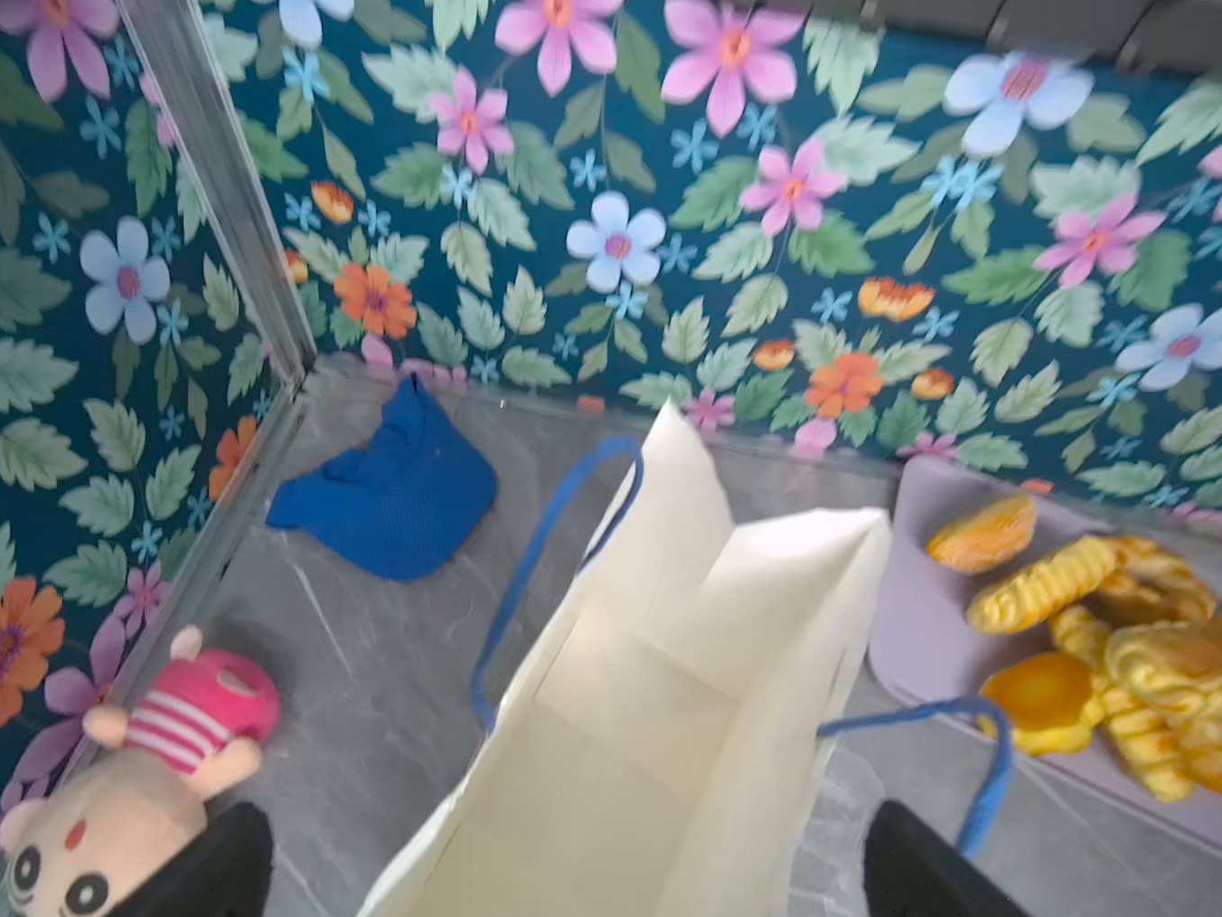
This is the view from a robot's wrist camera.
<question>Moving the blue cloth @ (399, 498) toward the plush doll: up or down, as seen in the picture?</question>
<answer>Down</answer>
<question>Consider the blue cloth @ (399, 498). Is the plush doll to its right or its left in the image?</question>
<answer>Left</answer>
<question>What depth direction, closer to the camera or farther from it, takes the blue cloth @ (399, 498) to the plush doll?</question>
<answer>Closer</answer>
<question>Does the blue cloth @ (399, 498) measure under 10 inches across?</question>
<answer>Yes</answer>
